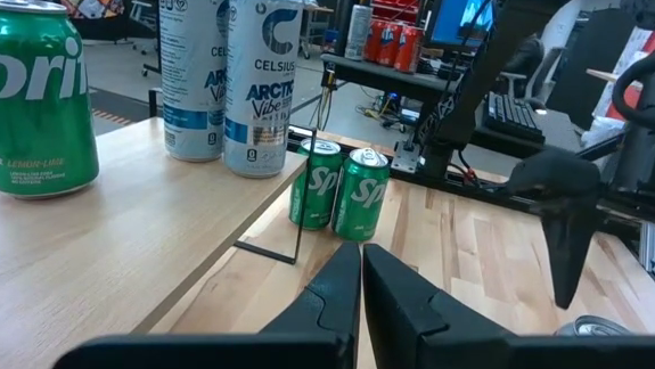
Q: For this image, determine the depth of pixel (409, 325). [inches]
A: Approximately 2.5 inches
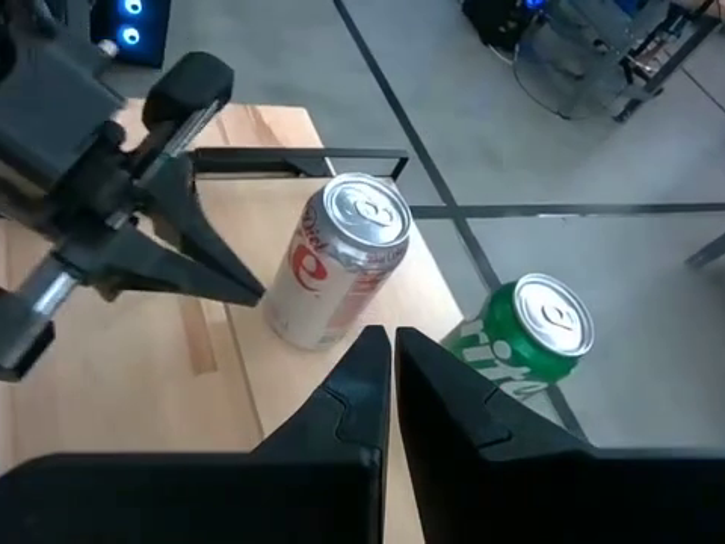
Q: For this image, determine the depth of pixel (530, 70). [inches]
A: Approximately 121.8 inches
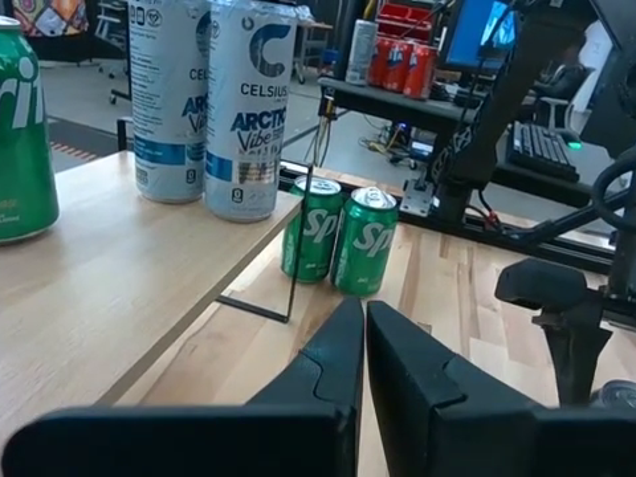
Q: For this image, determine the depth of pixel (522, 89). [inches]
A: Approximately 22.1 inches
